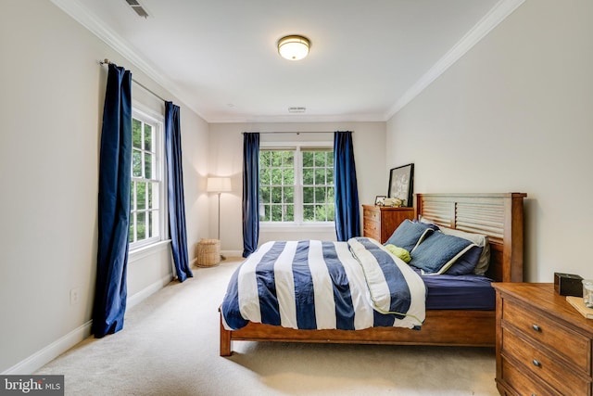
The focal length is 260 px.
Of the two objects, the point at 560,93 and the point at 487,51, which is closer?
the point at 560,93

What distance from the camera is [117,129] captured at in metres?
2.38

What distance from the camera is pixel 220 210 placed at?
5074 mm

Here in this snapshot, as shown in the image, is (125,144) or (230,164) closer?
(125,144)

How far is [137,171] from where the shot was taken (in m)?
3.10

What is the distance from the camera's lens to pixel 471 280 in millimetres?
1980

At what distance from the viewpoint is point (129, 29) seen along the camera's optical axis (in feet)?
7.73

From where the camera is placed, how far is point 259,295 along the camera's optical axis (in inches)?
74.5

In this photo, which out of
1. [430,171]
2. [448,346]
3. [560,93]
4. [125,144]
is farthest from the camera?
[430,171]

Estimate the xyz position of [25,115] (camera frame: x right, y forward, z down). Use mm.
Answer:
(-1791, 1729, -545)

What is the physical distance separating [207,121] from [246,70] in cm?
220

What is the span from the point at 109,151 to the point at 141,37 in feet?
3.70

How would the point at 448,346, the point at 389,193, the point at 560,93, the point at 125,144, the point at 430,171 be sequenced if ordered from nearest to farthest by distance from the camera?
1. the point at 560,93
2. the point at 448,346
3. the point at 125,144
4. the point at 430,171
5. the point at 389,193

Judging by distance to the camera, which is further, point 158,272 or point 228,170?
point 228,170

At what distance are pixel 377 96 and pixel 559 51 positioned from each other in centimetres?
248

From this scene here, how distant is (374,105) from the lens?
4.39 m

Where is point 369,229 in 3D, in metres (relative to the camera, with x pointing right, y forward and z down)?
(1.22, 4.38, 0.53)

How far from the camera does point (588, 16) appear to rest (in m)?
1.48

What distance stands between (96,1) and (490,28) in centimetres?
316

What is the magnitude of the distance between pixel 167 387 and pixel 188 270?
2228mm

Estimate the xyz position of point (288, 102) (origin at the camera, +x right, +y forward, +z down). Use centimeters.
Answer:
(-13, 418, -152)

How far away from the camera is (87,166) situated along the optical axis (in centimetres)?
223

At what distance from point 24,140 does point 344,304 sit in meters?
2.41
